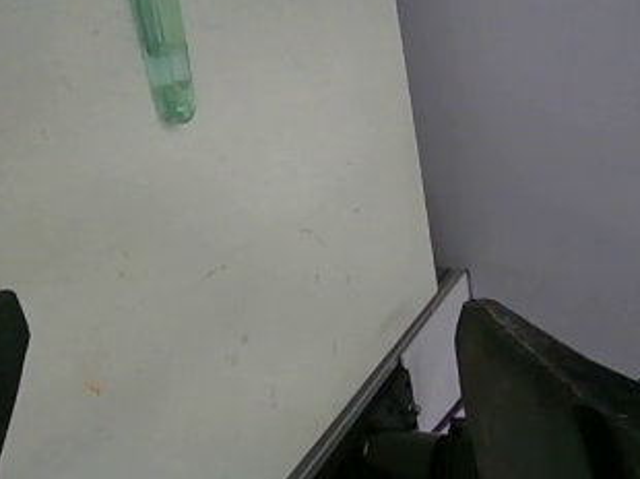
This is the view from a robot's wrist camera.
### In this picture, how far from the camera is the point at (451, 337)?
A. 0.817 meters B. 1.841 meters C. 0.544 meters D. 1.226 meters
A

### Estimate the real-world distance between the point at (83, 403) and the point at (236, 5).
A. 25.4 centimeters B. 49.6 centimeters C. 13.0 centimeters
A

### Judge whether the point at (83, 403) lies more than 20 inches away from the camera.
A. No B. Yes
A

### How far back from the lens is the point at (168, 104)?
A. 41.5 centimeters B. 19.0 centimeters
A

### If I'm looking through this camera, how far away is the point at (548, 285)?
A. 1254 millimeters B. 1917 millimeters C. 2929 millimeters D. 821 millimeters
D

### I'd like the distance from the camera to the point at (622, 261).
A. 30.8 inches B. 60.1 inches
A

